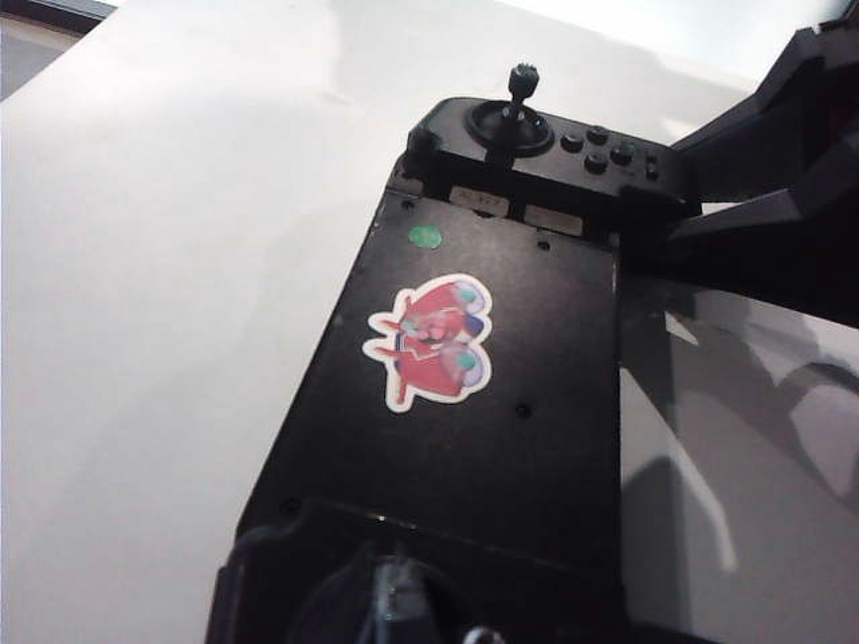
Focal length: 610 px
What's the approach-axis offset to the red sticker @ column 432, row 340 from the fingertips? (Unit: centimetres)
7.3
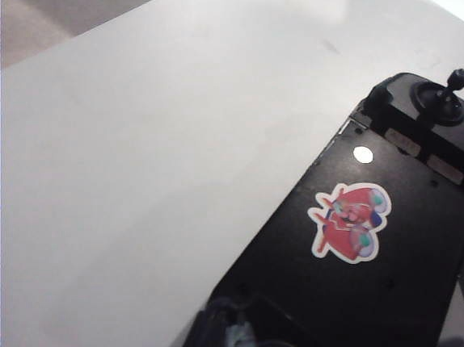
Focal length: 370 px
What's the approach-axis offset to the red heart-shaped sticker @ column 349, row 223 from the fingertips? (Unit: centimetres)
6.4
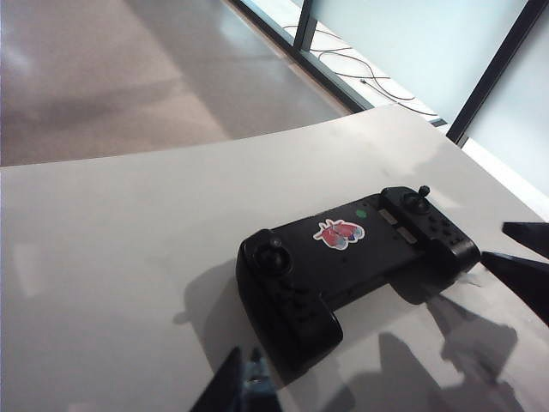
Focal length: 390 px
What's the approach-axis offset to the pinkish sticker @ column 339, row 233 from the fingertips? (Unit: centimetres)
22.8
